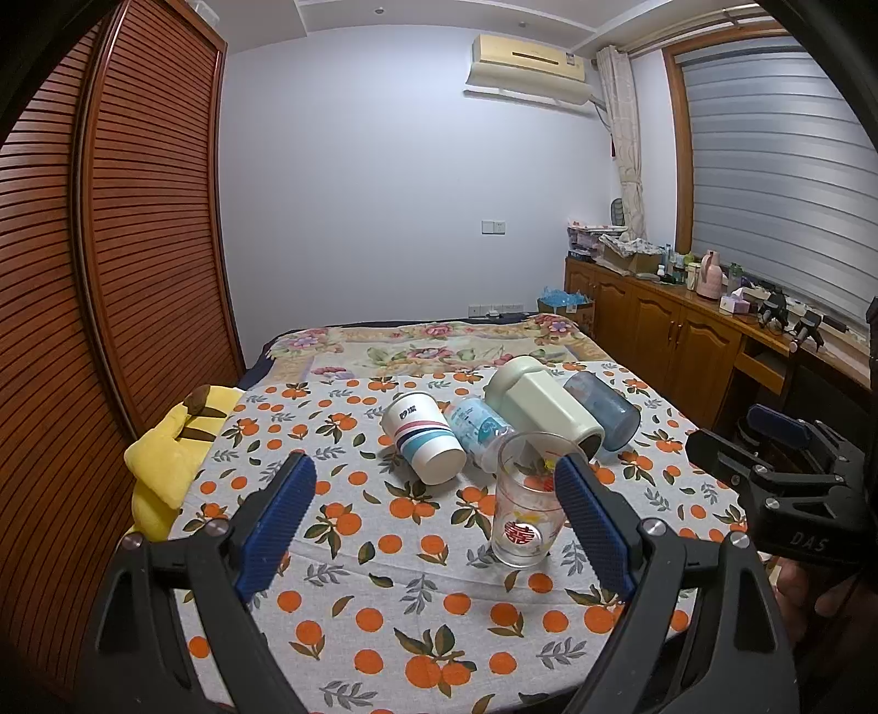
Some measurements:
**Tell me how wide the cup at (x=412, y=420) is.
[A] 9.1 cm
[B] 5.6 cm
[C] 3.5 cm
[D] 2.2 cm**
B

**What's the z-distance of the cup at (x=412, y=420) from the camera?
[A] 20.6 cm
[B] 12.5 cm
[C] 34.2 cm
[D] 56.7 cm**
C

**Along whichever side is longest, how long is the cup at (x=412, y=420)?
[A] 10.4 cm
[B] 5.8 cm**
A

